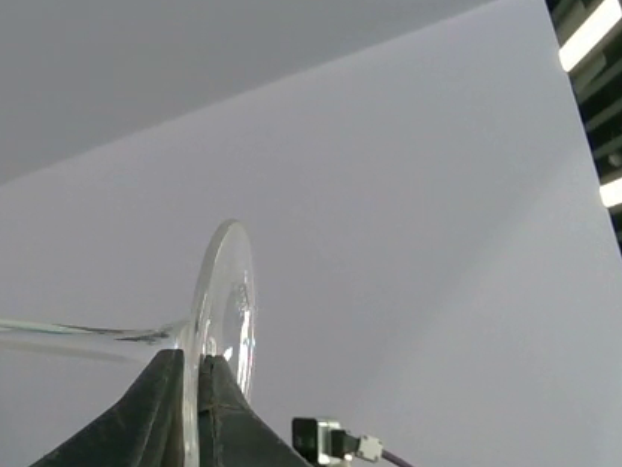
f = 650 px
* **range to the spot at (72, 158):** 35.8 inches
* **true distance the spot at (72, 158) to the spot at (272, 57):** 12.7 inches
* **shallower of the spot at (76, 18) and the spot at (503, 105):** the spot at (76, 18)
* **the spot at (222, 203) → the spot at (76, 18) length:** 14.0 inches
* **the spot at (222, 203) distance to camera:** 35.5 inches
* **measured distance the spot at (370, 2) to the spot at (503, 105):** 9.3 inches
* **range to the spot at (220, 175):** 35.6 inches
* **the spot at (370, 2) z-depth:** 31.0 inches
